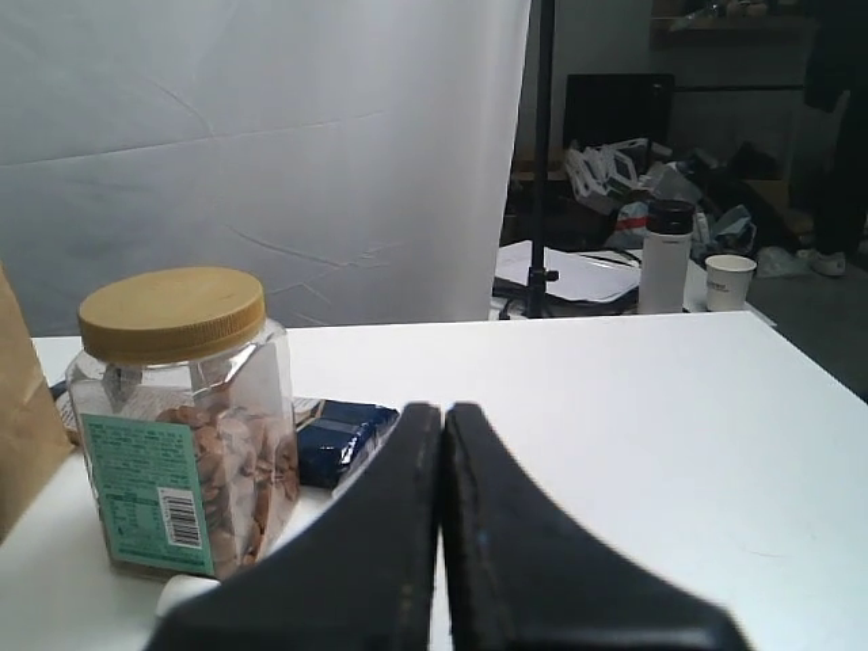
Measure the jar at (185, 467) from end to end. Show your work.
Real span ≈ 17.5 cm
Opposite edges: (169, 270), (195, 574)
Span in pixels = sqrt((195 - 169)^2 + (574 - 270)^2) = 305 px
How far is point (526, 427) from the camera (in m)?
0.523
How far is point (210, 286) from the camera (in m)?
0.387
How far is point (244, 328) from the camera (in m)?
0.364
